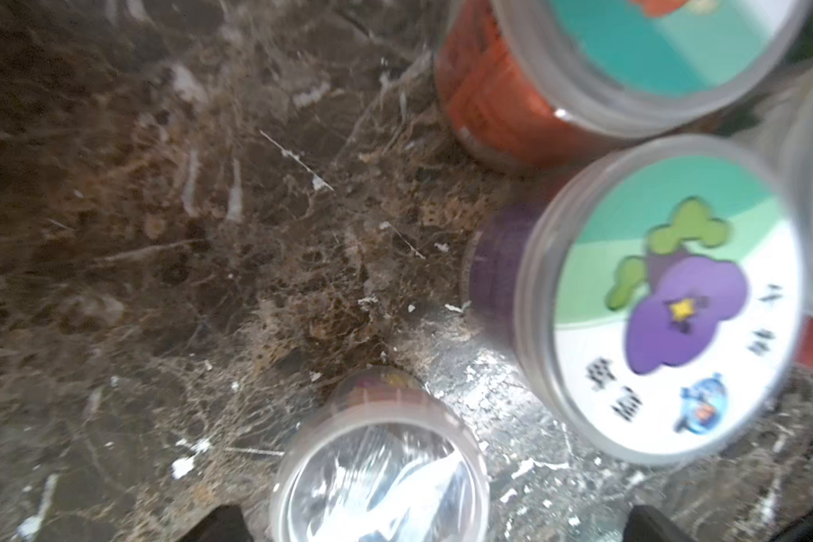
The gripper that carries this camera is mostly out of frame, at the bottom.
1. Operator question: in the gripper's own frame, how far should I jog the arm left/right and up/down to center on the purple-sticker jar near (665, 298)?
6.1 cm right; 4.4 cm up
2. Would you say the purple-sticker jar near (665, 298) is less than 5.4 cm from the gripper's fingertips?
No
